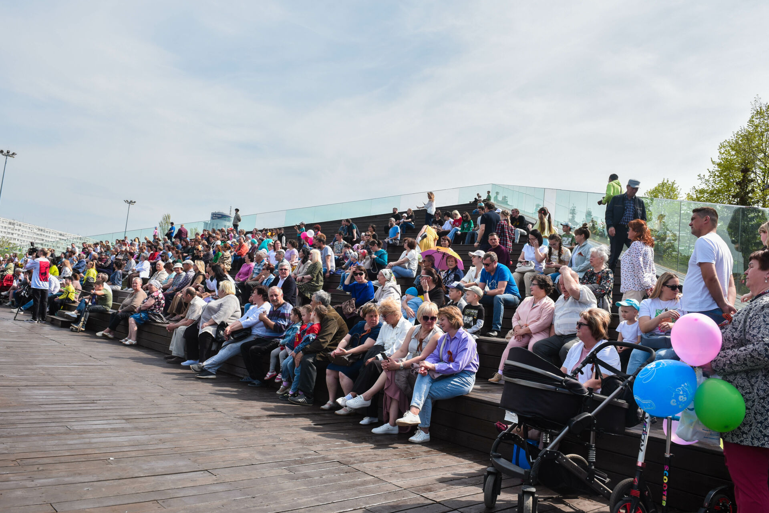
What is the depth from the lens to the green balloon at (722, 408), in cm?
285.0
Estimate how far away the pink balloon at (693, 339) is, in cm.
304.3
